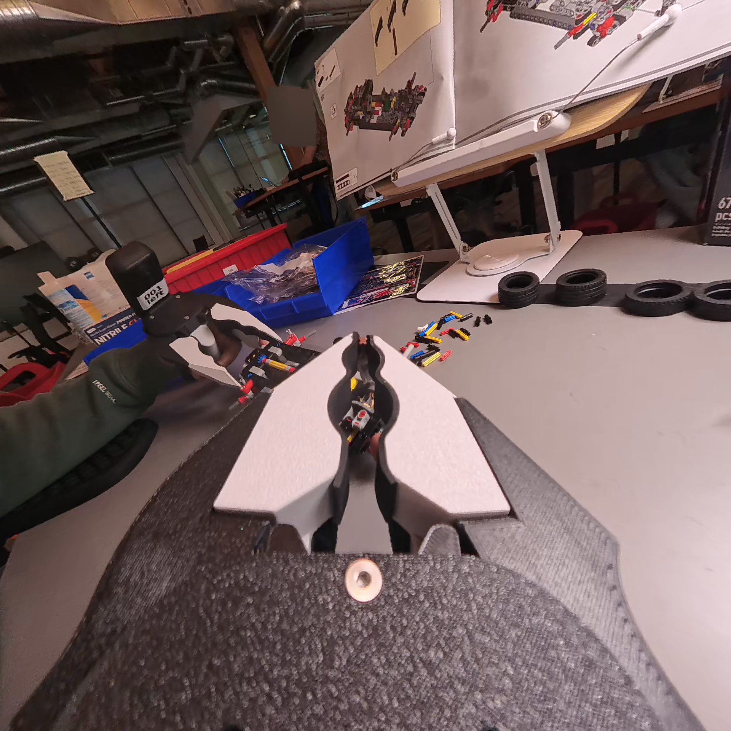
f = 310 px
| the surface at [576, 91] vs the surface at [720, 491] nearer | The surface at [720, 491] |
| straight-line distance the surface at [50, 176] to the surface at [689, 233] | 3911 mm |
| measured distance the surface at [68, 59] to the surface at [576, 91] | 6017 mm |
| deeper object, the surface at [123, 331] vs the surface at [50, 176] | The surface at [50, 176] |
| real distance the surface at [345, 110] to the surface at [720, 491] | 583 mm |
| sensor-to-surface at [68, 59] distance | 3618 mm |
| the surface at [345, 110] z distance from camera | 463 mm |
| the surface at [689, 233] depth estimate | 350 mm |
